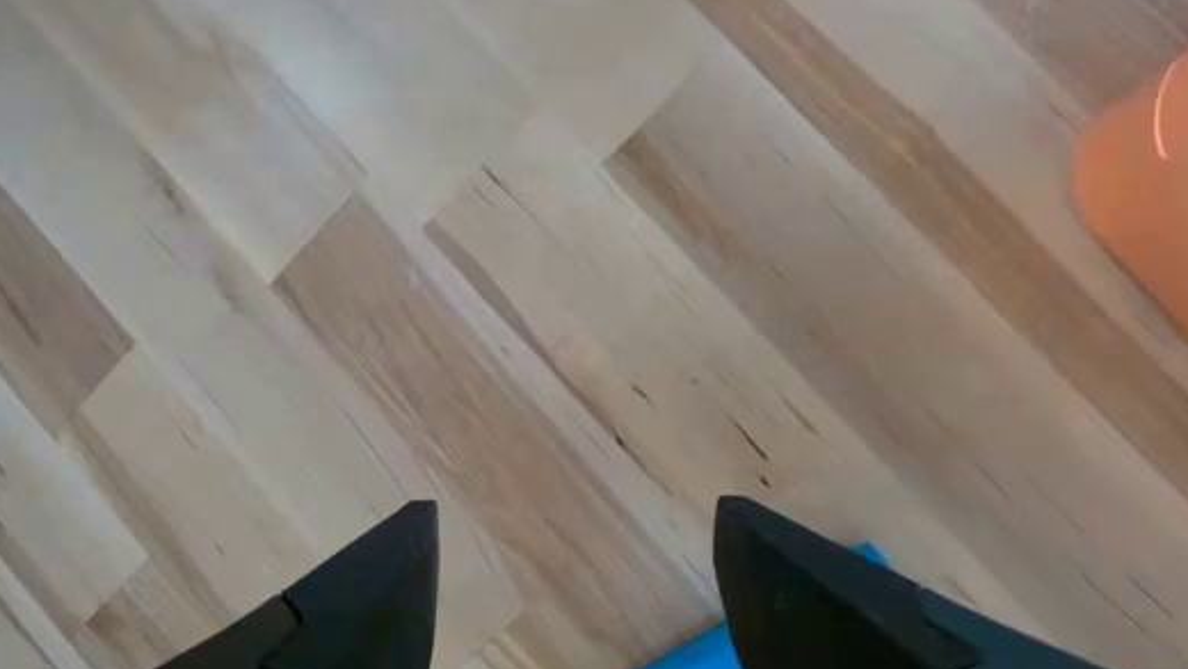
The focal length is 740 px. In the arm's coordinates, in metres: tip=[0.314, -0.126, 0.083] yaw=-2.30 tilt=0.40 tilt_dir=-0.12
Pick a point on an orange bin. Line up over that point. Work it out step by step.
Orange bin: pixel (1152, 174)
Going straight down, the gripper lands at: (635, 457)
Error right in the image ≈ 0.096 m
Error up in the image ≈ 0.059 m
Image right, in the arm's axes = (cos(yaw), sin(yaw)) = (cos(-2.30), sin(-2.30)) = (-0.666, -0.746)
Image up, in the arm's axes = (-sin(yaw), cos(yaw)) = (0.746, -0.666)
Move = error right * image right + error up * image up = 0.096 * (-0.666, -0.746) + 0.059 * (0.746, -0.666) = (-0.020, -0.111) m
New position = tip + move = (0.314, -0.126) + (-0.020, -0.111) = (0.294, -0.237) m
Length of the move = sqrt((-0.020)^2 + (-0.111)^2) = 0.113 m
Lined up already (within 0.02 m)? 0.113 >= 0.02, so no
